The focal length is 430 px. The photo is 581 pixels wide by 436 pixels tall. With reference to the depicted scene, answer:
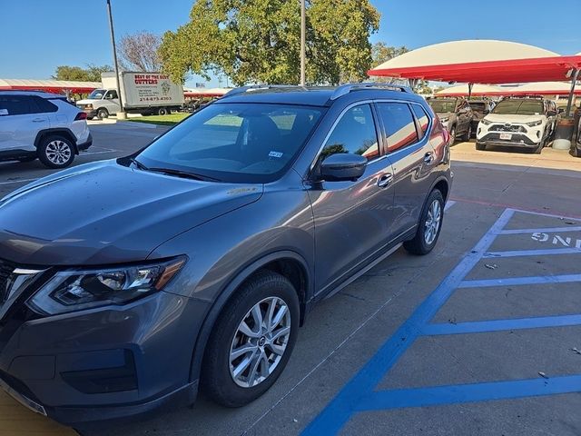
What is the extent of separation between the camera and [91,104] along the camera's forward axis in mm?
32188

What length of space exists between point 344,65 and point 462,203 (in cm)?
2397

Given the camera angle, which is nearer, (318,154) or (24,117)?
(318,154)

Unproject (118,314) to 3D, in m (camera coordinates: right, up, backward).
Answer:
(-0.72, -0.40, -1.79)

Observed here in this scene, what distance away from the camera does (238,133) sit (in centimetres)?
341

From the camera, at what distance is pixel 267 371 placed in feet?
8.29

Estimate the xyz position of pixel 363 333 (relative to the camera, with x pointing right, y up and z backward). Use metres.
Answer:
(0.56, -0.88, -3.24)

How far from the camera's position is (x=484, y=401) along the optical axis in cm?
255

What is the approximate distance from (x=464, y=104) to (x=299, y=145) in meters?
17.5

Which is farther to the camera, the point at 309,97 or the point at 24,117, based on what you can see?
the point at 24,117

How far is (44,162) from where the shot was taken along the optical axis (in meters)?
9.53

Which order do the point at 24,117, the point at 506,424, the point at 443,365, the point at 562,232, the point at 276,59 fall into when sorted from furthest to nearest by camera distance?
the point at 276,59 > the point at 24,117 > the point at 562,232 > the point at 443,365 > the point at 506,424

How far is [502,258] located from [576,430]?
8.78 ft

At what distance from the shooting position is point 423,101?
4.71 meters

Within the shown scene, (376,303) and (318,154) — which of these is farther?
(376,303)

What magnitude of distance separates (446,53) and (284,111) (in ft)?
69.6

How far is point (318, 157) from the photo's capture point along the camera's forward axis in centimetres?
283

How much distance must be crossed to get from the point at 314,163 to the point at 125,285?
1.44 m

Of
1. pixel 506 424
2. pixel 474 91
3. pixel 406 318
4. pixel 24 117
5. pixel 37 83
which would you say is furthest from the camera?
pixel 37 83

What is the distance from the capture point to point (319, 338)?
125 inches

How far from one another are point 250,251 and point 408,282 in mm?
2430

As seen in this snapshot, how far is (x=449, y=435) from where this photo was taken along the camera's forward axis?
7.54ft

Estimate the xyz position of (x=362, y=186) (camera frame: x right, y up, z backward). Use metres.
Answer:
(0.53, 0.23, -3.14)
